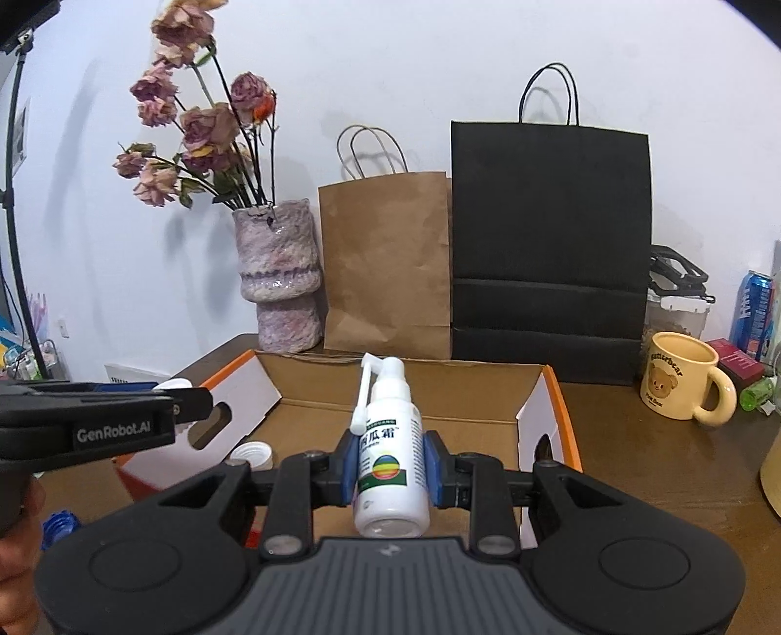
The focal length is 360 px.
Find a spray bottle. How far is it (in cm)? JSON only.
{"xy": [391, 499], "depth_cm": 10.6}
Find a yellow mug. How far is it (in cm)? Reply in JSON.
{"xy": [682, 369], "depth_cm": 30.6}
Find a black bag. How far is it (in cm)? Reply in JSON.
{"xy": [551, 206], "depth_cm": 36.9}
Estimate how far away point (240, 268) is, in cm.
51.5
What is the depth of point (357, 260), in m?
0.520
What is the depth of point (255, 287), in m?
0.511
